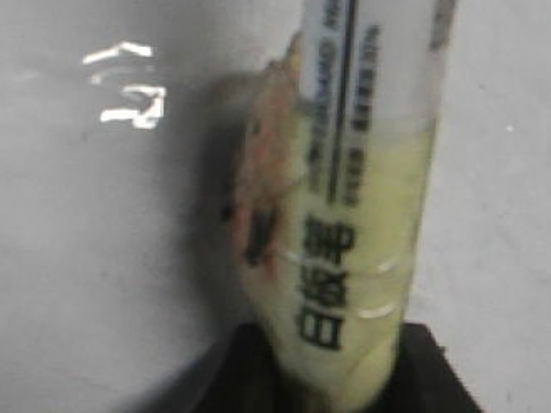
Depth of the spot at <546, 398> from the viewer? I need it in m. Answer in JSON.
=> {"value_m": 0.154}
Length of the straight line joining the spot at <5, 44> and the marker @ <366, 104>? I need it in m. Answer in JSON.
=> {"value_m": 0.043}
Which object lies further away from the lens, the spot at <241, 395> or the marker @ <366, 104>? Answer in JSON.
=> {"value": "spot at <241, 395>"}
Which sits in front relative to the camera, the spot at <55, 356> or the spot at <391, 158>? Answer in JSON.
=> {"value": "spot at <391, 158>"}
how far away is the spot at <368, 224> from the camera in this shot
I need it in m. Answer in JSON.
=> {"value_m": 0.080}
What's the distance to the spot at <368, 97> from the camera position? I need it in m. Answer in JSON.
=> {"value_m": 0.073}
